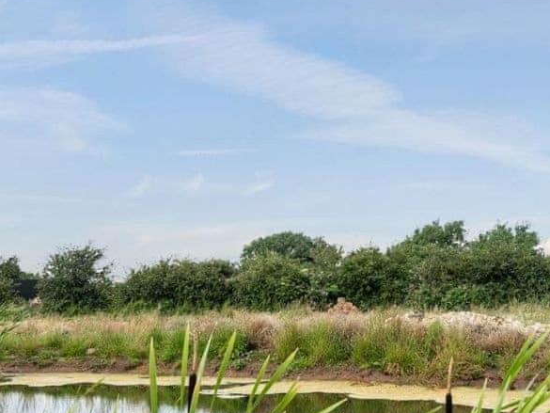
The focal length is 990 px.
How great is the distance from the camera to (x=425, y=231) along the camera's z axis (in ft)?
109

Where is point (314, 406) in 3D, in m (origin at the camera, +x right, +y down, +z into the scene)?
(0.33, 1.66, 8.25)

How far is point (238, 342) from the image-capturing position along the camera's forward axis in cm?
1186

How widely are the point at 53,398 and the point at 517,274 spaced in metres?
12.2

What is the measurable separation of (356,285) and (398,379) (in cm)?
973

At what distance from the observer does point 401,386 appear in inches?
395

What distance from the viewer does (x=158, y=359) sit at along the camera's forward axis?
12.1m

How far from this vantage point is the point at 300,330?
11.8 metres

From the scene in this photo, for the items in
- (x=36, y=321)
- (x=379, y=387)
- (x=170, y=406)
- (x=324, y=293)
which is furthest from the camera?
(x=324, y=293)

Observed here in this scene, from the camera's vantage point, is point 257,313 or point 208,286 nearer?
point 257,313

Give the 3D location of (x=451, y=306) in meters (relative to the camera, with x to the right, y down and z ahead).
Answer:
(3.36, 1.90, 18.61)

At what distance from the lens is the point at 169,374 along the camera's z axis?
11671 mm

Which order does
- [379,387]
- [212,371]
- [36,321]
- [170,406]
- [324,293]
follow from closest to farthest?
[170,406], [379,387], [212,371], [36,321], [324,293]

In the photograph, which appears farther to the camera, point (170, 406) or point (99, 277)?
point (99, 277)

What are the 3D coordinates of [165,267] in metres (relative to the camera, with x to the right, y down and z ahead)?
(-2.34, 1.32, 21.76)

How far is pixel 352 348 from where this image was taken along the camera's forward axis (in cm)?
1122

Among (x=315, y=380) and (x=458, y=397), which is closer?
(x=458, y=397)

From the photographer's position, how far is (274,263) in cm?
2094

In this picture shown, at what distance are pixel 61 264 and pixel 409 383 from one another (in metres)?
14.1

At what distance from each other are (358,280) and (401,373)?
31.7 feet

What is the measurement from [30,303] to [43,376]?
38.0ft

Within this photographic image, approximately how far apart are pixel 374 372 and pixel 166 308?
1074cm

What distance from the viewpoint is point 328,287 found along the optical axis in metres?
20.3
